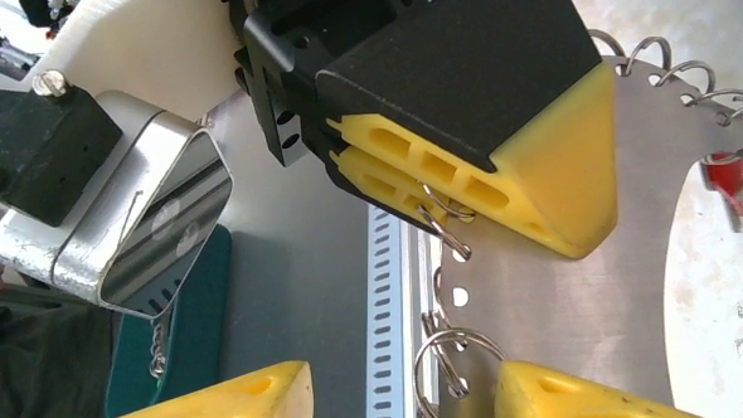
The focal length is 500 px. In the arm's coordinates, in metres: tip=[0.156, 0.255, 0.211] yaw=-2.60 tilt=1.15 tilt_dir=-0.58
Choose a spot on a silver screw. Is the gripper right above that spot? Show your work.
Silver screw: pixel (47, 83)
Spot straight below the gripper: (454, 393)
Offset right in the image ~ -0.022 m
Offset up in the image ~ 0.046 m
Image right, in the arm's axes = (cos(yaw), sin(yaw)) = (cos(-2.60), sin(-2.60)) = (-0.857, -0.516)
Image up, in the arm's axes = (-sin(yaw), cos(yaw)) = (0.516, -0.857)
Move = offset right * image right + offset up * image up = -0.022 * (-0.857, -0.516) + 0.046 * (0.516, -0.857) = (0.043, -0.028) m
Goal = tip + move = (0.156, 0.255) + (0.043, -0.028) = (0.199, 0.227) m
Length of the move = sqrt(0.043**2 + (-0.028)**2) = 0.051 m
Lined up (within 0.02 m)? 0.051 >= 0.02, so no
